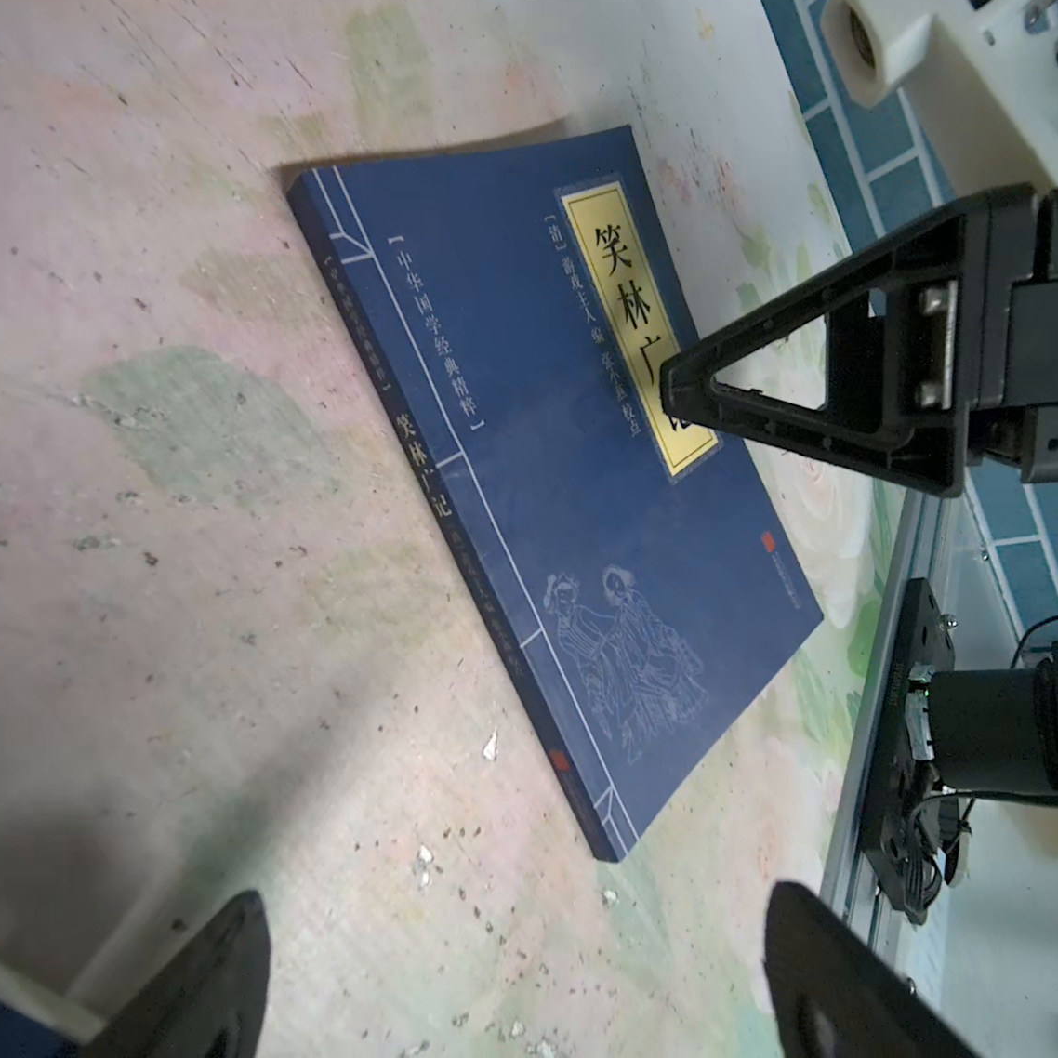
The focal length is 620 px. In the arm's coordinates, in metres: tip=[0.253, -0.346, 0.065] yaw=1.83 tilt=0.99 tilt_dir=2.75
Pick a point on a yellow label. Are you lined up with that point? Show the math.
Yellow label: pixel (598, 211)
Going straight down, the gripper lands at: (334, 863)
Error right in the image: about 0.074 m
Error up in the image: about 0.187 m
Image right, in the arm's axes = (cos(yaw), sin(yaw)) = (cos(1.83), sin(1.83)) = (-0.256, 0.967)
Image up, in the arm's axes = (-sin(yaw), cos(yaw)) = (-0.967, -0.256)
Move = error right * image right + error up * image up = 0.074 * (-0.256, 0.967) + 0.187 * (-0.967, -0.256) = (-0.200, 0.024) m
Goal = tip + move = (0.253, -0.346) + (-0.200, 0.024) = (0.053, -0.322) m
Distance to move = sqrt((-0.200)^2 + 0.024^2) = 0.201 m
Lined up (within 0.02 m)? 0.201 >= 0.02, so no
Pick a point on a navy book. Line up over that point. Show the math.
Navy book: pixel (493, 261)
Going straight down, the gripper lands at: (334, 863)
Error right in the image: about 0.031 m
Error up in the image: about 0.148 m
Image right, in the arm's axes = (cos(yaw), sin(yaw)) = (cos(1.83), sin(1.83)) = (-0.256, 0.967)
Image up, in the arm's axes = (-sin(yaw), cos(yaw)) = (-0.967, -0.256)
Move = error right * image right + error up * image up = 0.031 * (-0.256, 0.967) + 0.148 * (-0.967, -0.256) = (-0.151, -0.008) m
Goal = tip + move = (0.253, -0.346) + (-0.151, -0.008) = (0.102, -0.354) m
Distance to move = sqrt((-0.151)^2 + (-0.008)^2) = 0.151 m
Lined up to begin with (within 0.02 m)? 0.151 >= 0.02, so no
